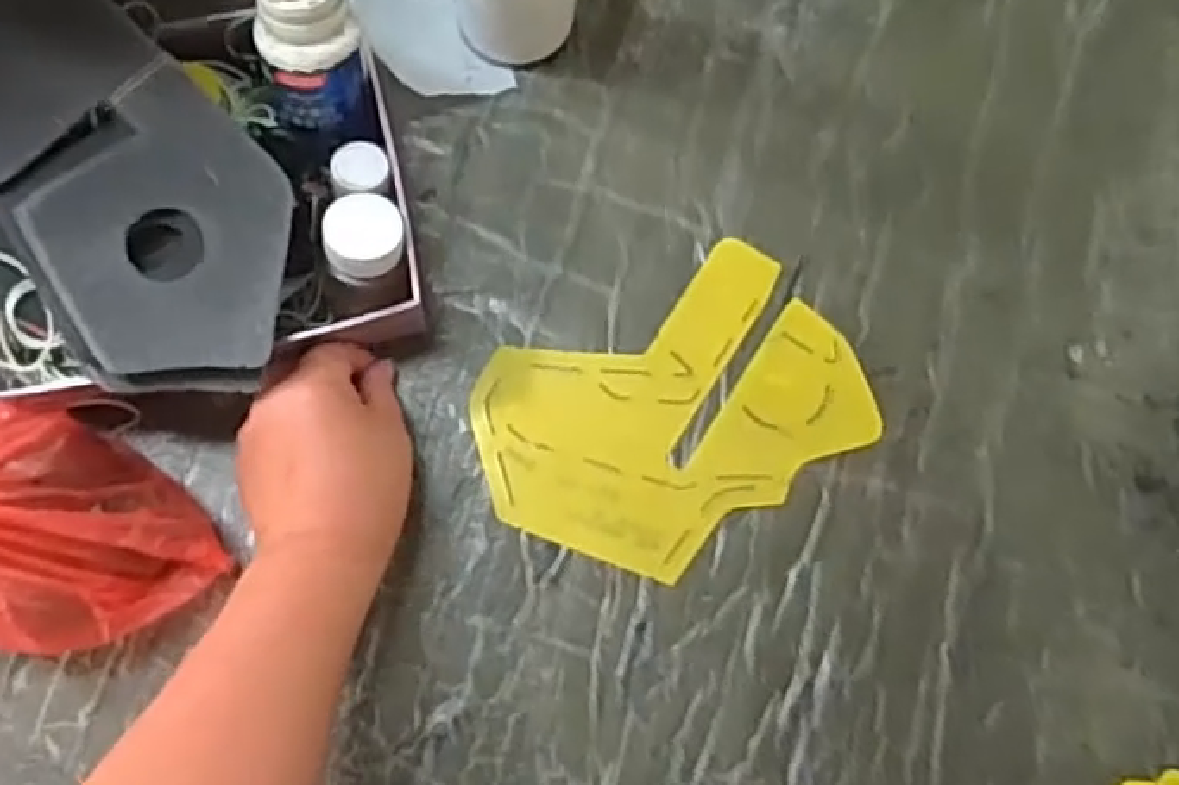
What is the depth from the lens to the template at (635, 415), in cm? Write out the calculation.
Edge pixels: (495, 514), (848, 341)
True span parallel to the image plane ~ 20.1 cm
Apparent span = sqrt((848 - 495)**2 + (514 - 341)**2) = 393 px
Focal length ~ 1040 px
Distance = focal length * true span / apparent span = 1040 * 20.1 / 393 = 53.2 cm
